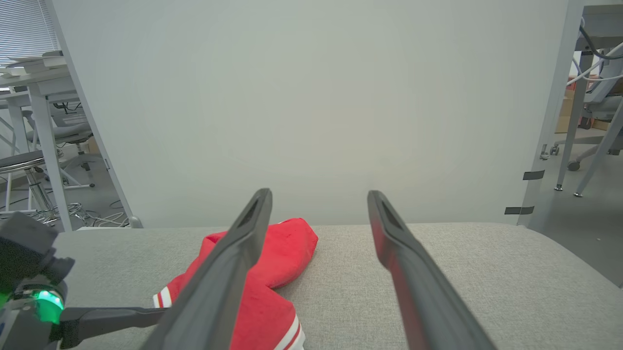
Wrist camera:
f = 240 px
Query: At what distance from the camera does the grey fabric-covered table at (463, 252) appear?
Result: That's 34.8 cm.
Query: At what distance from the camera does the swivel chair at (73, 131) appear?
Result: That's 203.0 cm.
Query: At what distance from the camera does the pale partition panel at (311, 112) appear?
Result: That's 57.0 cm.
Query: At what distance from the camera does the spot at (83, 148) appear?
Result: That's 237.3 cm.
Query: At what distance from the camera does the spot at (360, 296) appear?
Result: That's 28.4 cm.
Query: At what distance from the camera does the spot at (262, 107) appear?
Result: That's 58.7 cm.
